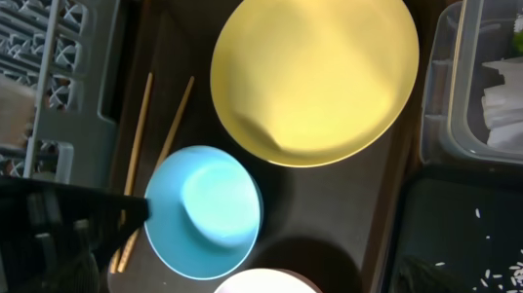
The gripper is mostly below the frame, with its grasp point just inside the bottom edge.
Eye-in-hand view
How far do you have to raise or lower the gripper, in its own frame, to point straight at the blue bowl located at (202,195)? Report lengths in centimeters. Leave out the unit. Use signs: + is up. -9.6
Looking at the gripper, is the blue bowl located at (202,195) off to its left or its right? left
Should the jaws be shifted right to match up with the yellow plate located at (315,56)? Yes.
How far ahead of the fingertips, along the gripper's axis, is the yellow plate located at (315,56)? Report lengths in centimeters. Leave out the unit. 24.4
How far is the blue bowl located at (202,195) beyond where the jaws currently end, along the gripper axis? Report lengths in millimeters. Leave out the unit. 219
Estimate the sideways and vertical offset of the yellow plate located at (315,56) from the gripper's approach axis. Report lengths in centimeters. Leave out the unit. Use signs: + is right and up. 6.8, 4.1
